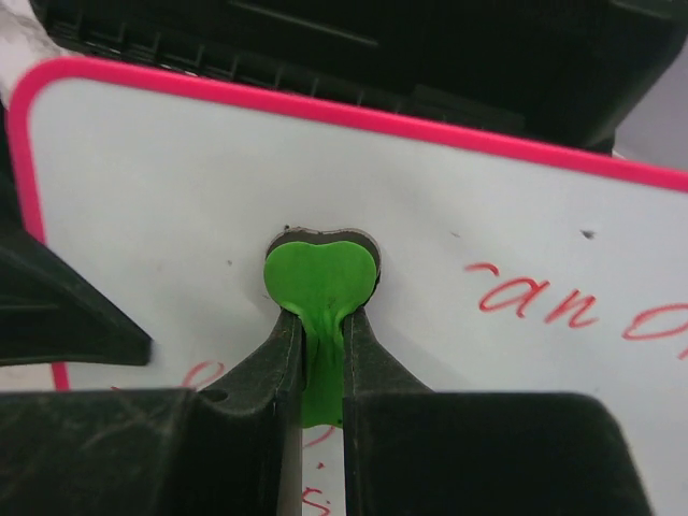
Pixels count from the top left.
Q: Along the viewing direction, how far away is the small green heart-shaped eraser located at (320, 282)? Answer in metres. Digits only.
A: 0.126
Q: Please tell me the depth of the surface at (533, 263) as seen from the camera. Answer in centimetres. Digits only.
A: 15.2
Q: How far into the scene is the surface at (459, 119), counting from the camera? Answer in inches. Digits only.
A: 10.6
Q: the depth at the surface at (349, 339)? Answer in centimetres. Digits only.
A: 11.6
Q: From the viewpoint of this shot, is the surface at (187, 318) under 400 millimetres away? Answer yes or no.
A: yes
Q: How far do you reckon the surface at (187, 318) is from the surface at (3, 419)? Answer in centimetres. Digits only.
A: 13.3
